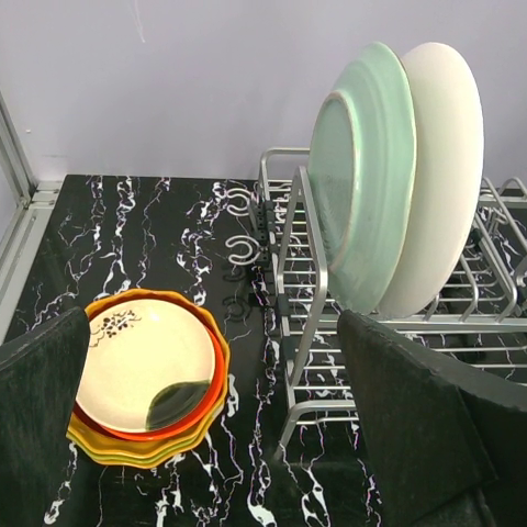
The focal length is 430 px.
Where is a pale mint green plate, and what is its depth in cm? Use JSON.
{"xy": [363, 143], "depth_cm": 25.7}
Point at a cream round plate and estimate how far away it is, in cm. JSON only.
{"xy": [150, 357], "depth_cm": 46.6}
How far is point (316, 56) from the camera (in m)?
0.590
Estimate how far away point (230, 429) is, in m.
0.477
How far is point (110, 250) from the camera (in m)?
0.643
